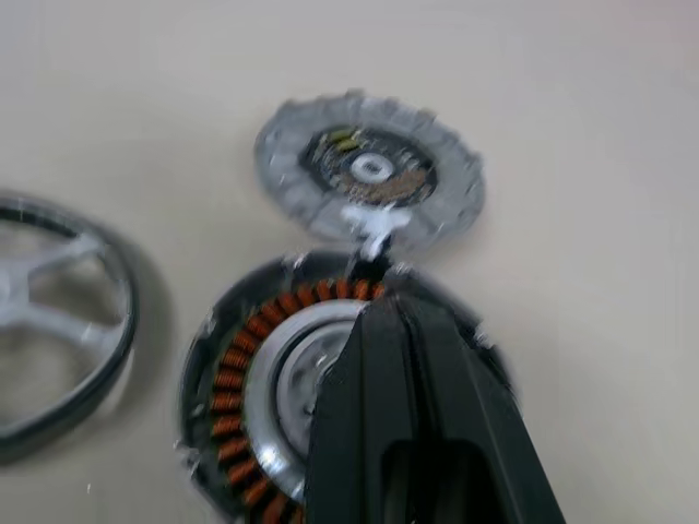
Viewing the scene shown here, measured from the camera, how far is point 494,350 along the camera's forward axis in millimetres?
128

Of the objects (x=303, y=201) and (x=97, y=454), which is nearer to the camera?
(x=97, y=454)

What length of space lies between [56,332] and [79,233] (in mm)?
36

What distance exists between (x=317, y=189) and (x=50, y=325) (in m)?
0.094

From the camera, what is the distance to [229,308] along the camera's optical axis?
4.82 inches

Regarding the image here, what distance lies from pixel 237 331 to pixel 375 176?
0.271ft

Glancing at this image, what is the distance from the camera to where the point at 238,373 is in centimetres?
11.7

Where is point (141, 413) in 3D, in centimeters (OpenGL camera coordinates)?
(-5.6, -4.2, -12.3)

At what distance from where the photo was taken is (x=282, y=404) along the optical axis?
0.111 m

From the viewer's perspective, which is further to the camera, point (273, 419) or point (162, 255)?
point (162, 255)

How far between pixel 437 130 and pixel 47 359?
16.9 cm

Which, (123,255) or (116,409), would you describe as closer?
(116,409)

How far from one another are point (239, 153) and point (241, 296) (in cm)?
8.9

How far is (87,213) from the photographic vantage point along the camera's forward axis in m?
0.154

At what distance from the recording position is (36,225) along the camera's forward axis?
0.482 ft

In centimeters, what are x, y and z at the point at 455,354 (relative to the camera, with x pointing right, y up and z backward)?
(1.9, -1.4, -7.1)

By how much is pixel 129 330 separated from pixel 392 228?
0.088m

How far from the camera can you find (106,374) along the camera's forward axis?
0.404 ft

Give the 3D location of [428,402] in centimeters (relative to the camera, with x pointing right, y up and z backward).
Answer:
(1.3, -2.0, -6.3)

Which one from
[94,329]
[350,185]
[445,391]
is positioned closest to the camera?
[445,391]

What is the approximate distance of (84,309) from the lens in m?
0.135

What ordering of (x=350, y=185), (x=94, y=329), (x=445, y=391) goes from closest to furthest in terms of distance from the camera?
(x=445, y=391) < (x=94, y=329) < (x=350, y=185)

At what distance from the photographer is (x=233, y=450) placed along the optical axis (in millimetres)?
105
